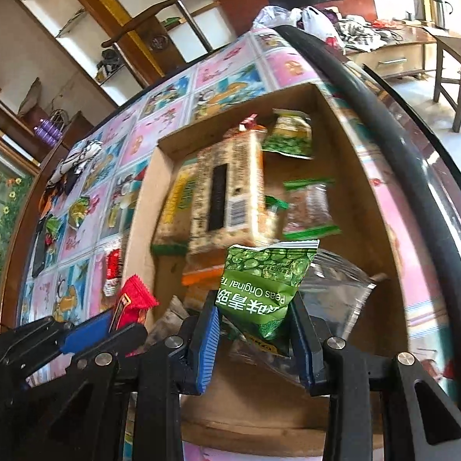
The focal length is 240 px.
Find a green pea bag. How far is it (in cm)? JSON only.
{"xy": [260, 279], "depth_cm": 10.8}
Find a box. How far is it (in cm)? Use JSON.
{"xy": [250, 410], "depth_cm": 13.7}
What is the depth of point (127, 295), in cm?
13.3
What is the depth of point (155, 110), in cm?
42.2
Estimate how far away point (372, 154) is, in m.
0.19
